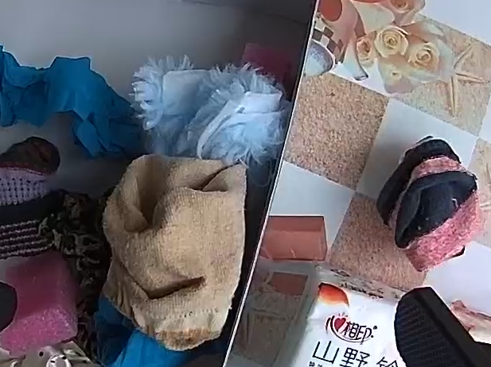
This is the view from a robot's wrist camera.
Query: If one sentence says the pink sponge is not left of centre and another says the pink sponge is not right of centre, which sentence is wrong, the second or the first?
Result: the first
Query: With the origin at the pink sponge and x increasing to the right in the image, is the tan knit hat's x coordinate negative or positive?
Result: positive
